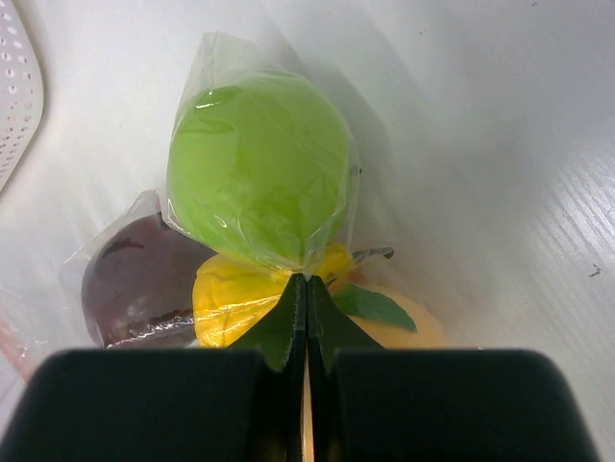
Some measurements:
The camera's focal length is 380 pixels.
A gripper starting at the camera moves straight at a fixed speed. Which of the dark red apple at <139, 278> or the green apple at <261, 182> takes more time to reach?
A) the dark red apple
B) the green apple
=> A
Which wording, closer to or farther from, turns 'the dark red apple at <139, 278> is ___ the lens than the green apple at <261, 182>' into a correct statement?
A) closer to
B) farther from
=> B
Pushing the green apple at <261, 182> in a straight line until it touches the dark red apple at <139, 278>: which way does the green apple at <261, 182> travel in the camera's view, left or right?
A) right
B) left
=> B
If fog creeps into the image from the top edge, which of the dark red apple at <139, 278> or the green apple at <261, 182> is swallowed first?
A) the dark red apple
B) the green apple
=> B
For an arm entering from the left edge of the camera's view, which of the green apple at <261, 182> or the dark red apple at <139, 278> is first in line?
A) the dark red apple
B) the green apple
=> A
